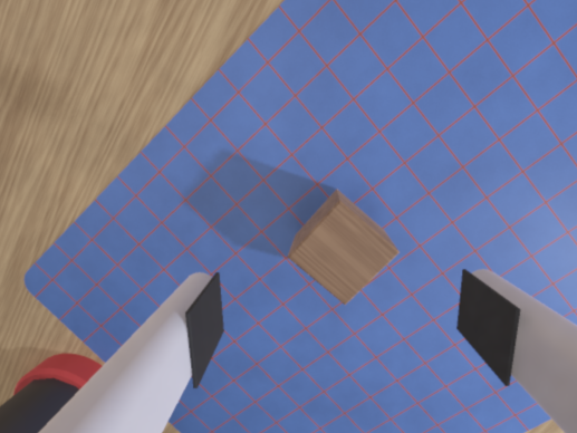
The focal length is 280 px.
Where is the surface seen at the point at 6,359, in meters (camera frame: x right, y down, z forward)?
(-0.264, 0.134, 0.286)

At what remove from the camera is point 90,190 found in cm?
23.1

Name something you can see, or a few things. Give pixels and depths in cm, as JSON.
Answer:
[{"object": "block", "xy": [342, 248], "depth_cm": 16.5}]

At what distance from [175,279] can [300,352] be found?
121 millimetres

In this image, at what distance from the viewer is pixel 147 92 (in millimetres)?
206

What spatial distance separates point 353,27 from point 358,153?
80mm

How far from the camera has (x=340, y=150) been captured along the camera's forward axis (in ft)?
0.64

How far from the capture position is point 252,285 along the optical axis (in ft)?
0.76

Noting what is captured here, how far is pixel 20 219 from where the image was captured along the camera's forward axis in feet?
0.81

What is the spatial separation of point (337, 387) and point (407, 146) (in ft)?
0.68

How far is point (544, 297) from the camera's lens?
201mm

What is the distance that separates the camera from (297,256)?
0.556ft

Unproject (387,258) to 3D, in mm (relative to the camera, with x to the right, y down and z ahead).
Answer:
(59, 24, 162)

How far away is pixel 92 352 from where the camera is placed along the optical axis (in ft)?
0.89

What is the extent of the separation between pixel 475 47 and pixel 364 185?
0.364 ft
